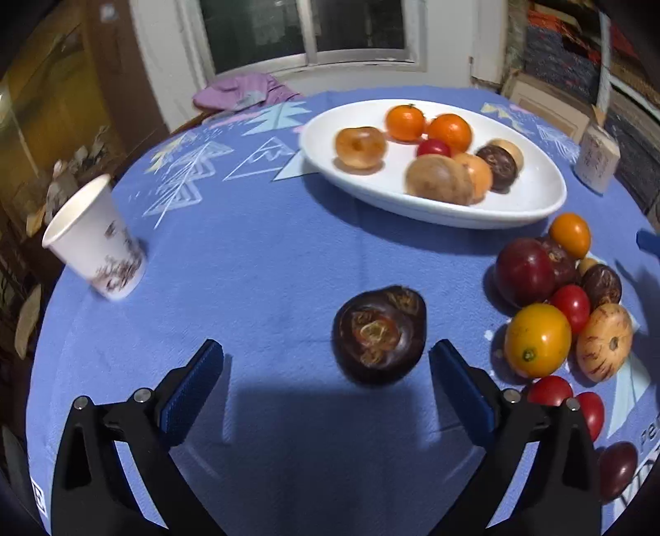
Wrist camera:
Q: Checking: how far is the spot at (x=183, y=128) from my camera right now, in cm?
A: 77.0
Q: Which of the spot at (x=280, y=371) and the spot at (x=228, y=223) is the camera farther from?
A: spot at (x=228, y=223)
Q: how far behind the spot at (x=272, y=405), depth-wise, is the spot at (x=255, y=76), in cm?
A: 62.4
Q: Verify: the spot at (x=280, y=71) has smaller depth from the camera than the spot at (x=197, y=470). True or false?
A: false
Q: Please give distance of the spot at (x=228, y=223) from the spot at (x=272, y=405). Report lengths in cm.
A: 14.6
